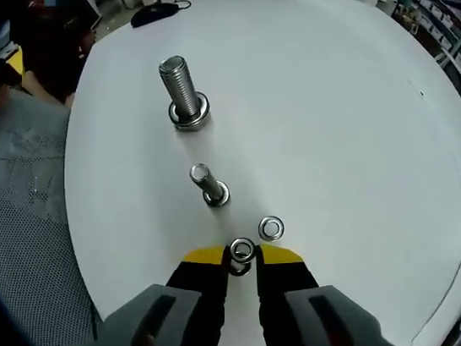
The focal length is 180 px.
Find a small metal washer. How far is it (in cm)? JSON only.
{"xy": [267, 221], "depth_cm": 12.8}
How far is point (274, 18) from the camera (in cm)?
22.8
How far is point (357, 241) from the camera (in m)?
0.117
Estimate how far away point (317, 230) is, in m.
0.124
